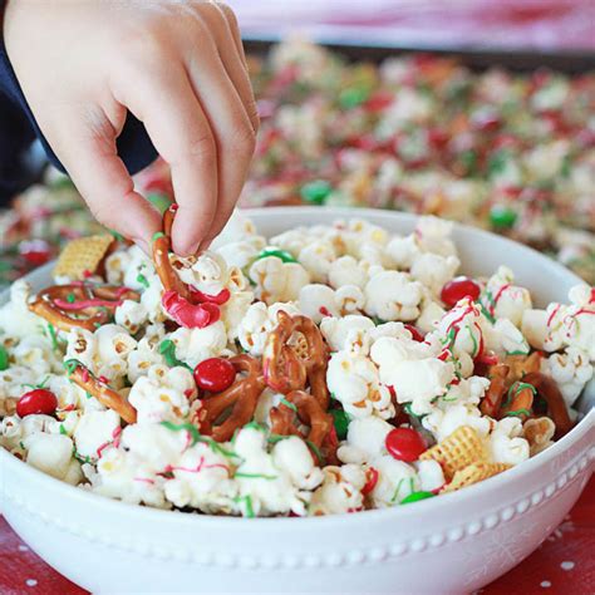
How long is the red candy in background seen at (37, 403) from one end to the other? About 13 mm
How long is the green candy-coated chocolate seen at (276, 254) from one end to the other? About 13 mm
How long is the pretzel twist seen at (80, 304) from one end to the other? About 38 mm
